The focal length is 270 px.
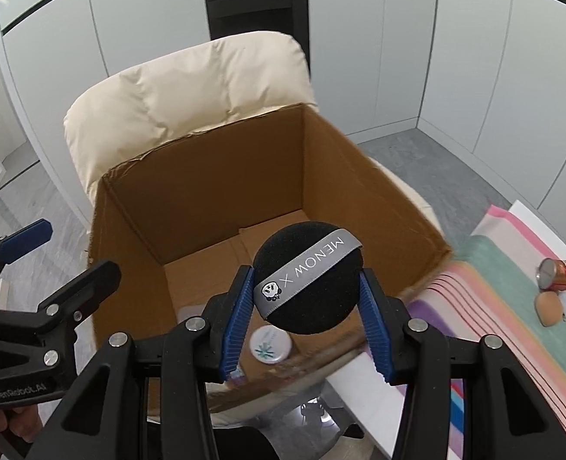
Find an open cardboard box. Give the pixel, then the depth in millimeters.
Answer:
(215, 201), 391 millimeters

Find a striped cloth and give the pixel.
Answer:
(519,322)

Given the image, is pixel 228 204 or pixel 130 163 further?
pixel 228 204

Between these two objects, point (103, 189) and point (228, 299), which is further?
point (103, 189)

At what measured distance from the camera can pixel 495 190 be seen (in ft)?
3.34

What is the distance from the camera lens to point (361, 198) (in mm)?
298

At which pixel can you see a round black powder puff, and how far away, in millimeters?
(315, 309), 107 millimeters

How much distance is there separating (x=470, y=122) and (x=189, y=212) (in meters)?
1.35

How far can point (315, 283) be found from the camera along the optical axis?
0.11 meters

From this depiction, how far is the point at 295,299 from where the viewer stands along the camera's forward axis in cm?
10.6

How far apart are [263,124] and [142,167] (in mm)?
167

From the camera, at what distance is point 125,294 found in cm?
25.0

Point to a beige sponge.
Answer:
(550, 308)

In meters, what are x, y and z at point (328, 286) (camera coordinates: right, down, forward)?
(0.019, 0.024, 0.108)

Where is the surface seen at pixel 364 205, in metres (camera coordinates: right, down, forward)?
(0.094, -0.028, 0.297)

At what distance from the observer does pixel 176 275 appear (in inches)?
16.74

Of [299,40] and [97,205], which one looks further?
[299,40]

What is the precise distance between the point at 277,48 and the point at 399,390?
602 mm

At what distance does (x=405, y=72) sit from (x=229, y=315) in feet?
4.70

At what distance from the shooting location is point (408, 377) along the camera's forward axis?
6.3 cm

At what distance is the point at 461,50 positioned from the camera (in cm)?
84.4
